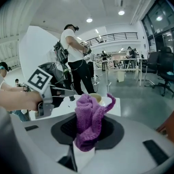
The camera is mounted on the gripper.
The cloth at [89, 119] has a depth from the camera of nine centimetres.
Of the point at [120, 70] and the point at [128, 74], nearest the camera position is the point at [120, 70].
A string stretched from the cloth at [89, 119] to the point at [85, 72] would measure seventy-six centimetres.
